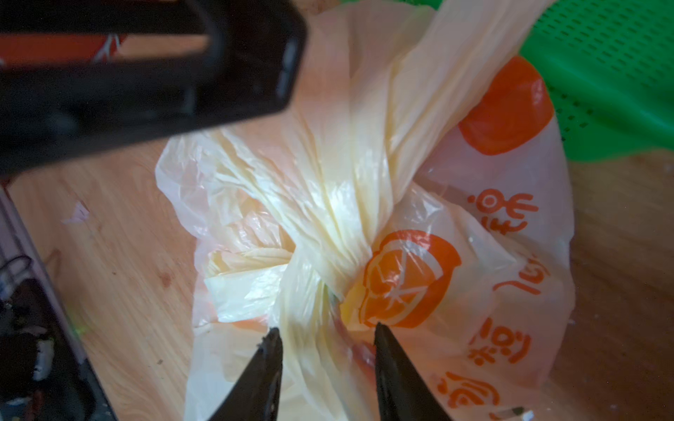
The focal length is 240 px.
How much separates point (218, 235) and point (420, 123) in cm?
10.9

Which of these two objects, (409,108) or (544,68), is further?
(544,68)

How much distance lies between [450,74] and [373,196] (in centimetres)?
5.1

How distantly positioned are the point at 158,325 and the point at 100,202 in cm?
18.4

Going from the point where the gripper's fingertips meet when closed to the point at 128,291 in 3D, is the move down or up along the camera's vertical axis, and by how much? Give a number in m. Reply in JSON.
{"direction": "down", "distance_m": 0.041}

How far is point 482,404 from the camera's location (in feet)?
0.302

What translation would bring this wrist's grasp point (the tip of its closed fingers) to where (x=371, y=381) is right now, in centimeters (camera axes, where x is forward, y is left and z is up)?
(-0.8, -1.7, -1.1)

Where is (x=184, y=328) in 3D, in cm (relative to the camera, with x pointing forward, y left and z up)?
(23.5, 14.4, -11.7)

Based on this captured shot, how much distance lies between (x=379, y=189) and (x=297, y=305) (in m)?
0.049

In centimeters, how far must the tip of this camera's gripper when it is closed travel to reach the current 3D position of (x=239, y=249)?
6.0

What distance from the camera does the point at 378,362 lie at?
0.272 feet

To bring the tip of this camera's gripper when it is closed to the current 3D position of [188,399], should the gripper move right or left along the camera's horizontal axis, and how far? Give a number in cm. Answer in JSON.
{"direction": "left", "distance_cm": 12.4}

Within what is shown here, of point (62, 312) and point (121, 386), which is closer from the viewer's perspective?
point (121, 386)

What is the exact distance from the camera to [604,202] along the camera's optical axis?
0.172 meters

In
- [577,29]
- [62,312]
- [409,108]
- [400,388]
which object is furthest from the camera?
[62,312]

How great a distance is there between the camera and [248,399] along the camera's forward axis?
0.199ft

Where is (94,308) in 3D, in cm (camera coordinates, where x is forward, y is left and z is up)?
(27.1, 27.0, -11.3)

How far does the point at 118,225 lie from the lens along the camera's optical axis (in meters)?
0.292

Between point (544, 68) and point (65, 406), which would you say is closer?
point (544, 68)

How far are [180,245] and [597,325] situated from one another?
359 millimetres

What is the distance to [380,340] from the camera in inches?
3.25

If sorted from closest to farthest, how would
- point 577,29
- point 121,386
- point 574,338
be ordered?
point 574,338 → point 577,29 → point 121,386

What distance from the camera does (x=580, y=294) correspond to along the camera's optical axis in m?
0.163

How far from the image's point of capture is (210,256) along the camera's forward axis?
13.0 centimetres

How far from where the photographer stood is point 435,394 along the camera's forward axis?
0.091 metres

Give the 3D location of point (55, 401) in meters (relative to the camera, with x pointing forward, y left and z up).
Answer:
(0.246, 0.286, -0.194)

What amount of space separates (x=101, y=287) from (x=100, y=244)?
0.052m
